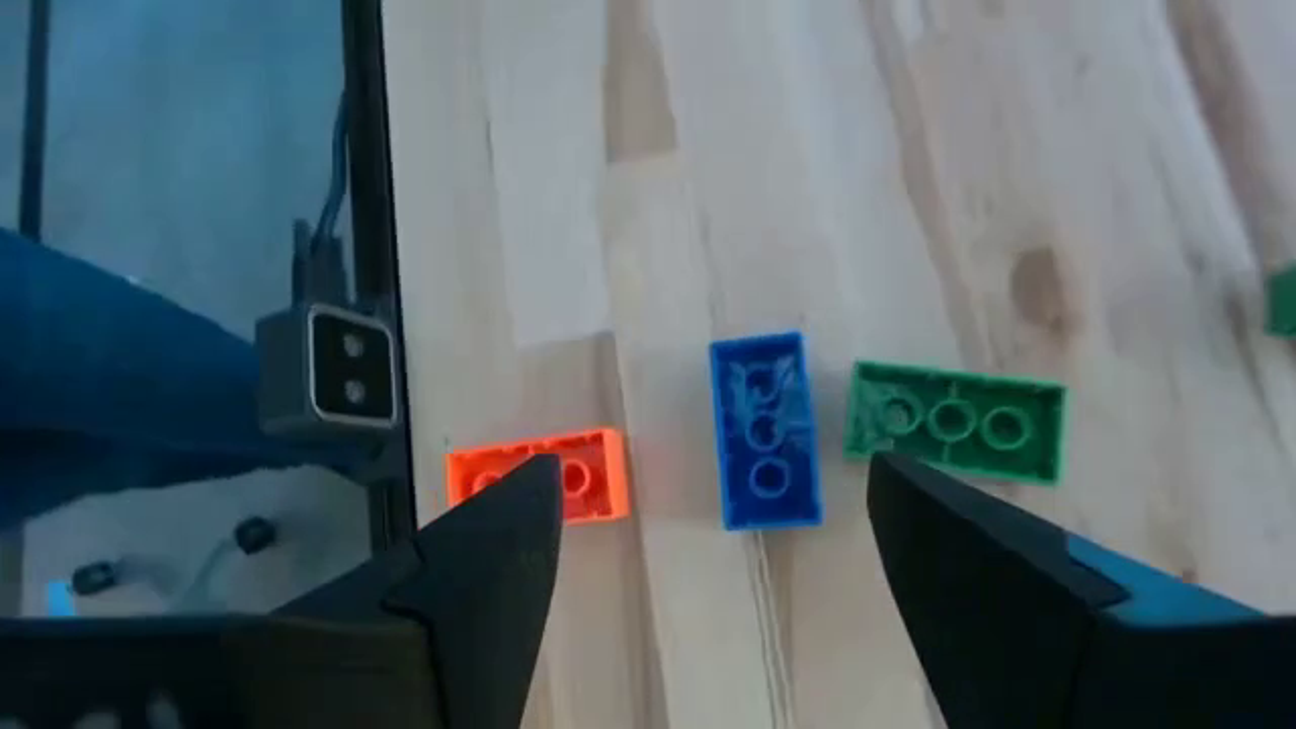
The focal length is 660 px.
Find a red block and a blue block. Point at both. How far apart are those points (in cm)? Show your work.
Red block: pixel (582, 478), depth ≈ 23.9 cm
Blue block: pixel (764, 430), depth ≈ 22.5 cm
Difference in the image plane ≈ 6.7 cm
Depth difference = 23.9 - 22.5 = 1.4 cm
Straight-line distance = sqrt(difference in the image plane^2 + depth difference^2) = sqrt(6.7^2 + 1.4^2) = 6.8 cm
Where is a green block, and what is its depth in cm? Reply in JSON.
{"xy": [956, 420], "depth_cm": 21.0}
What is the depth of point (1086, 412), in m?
0.220
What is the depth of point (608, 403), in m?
0.258
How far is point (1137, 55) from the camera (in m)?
0.236
